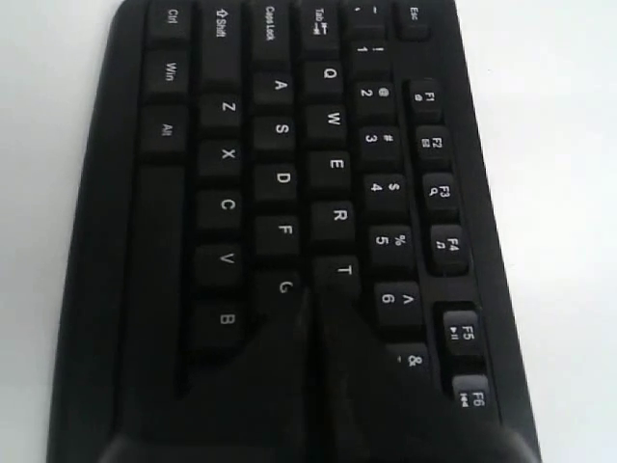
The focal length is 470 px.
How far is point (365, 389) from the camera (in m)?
0.070
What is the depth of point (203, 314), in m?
0.147
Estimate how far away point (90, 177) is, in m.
0.165
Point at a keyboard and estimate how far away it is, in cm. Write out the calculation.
Position in the image: (283, 147)
Edge pixels: (73, 232), (493, 221)
Span in the image = √((493 − 73)² + (232 − 221)²) = 420 px
True span ≈ 14.3 cm
Distance = focal length × true span / span in the image = 470 × 14.3 / 420 = 16.0 cm
